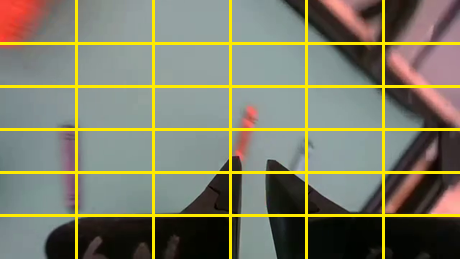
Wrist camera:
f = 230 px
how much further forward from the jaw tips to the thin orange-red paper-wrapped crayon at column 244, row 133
The fingertips would draw even with the thin orange-red paper-wrapped crayon at column 244, row 133 after a forward move of 4.8 inches.
